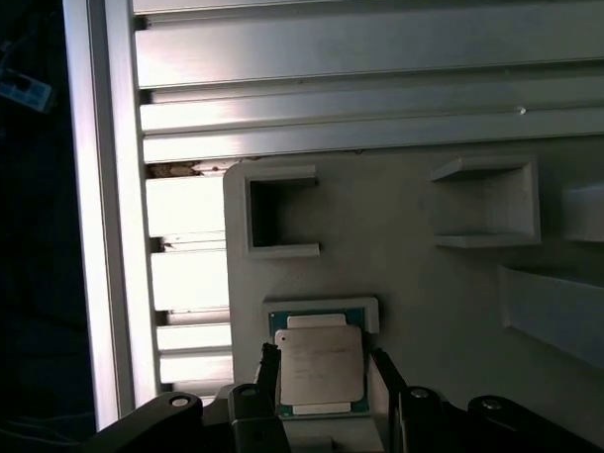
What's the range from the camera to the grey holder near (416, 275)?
Approx. 20.2 cm.
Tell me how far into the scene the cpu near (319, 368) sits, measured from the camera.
Approx. 18.8 cm.
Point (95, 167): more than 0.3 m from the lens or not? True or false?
False.
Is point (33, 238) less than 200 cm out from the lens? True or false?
True.
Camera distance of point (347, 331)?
Approx. 18.8 cm.
